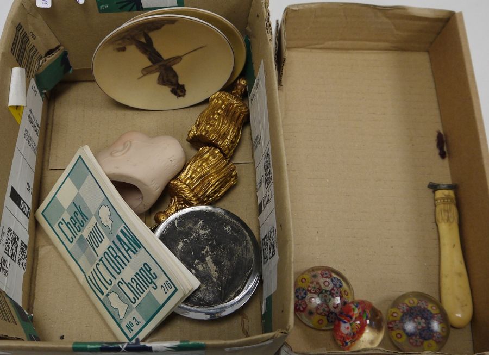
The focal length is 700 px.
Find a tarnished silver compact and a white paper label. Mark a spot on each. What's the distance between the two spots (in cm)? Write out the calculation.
Tarnished silver compact: at (213, 258), depth ≈ 68.3 cm
White paper label: at (264, 182), depth ≈ 69.9 cm
Gap in the image plane ≈ 8.9 cm
Depth gap = 69.9 - 68.3 = 1.6 cm
Distance = sqrt(gap in the image plane^2 + depth gap^2) = sqrt(8.9^2 + 1.6^2) = 9.0 cm
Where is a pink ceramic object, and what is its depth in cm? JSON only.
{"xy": [142, 166], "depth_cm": 68.8}
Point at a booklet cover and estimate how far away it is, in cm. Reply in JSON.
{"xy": [112, 250], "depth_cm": 65.5}
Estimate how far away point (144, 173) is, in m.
0.687
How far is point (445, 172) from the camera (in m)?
0.765
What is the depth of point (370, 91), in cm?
80.9
